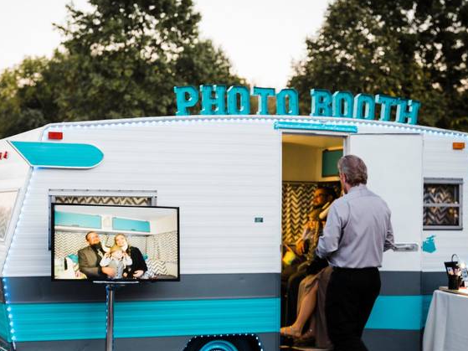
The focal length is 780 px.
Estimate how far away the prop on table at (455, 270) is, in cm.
733.6
